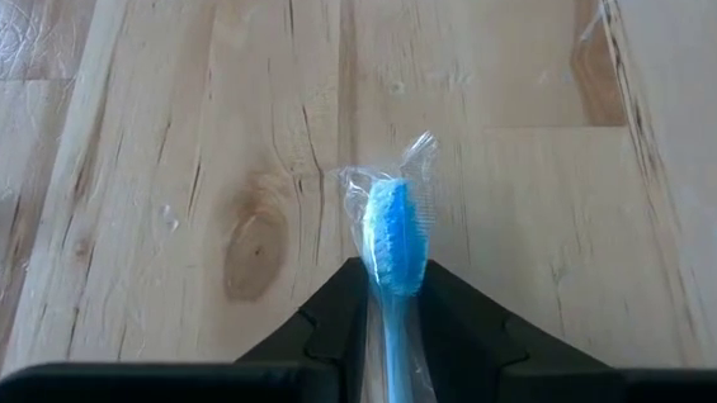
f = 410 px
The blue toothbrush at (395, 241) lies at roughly 10.0 cm from the camera.
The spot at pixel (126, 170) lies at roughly 12.3 cm from the camera.
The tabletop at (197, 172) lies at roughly 12.2 cm from the camera.
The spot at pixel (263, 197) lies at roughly 11.9 cm from the camera.
